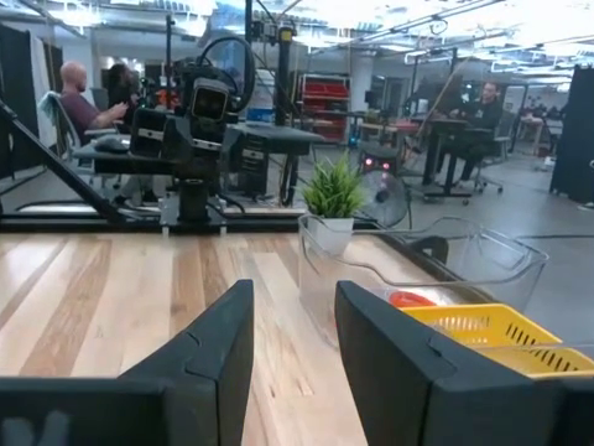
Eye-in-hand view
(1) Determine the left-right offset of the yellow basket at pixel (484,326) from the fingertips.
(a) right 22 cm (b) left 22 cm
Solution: a
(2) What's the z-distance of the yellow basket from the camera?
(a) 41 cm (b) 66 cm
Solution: a
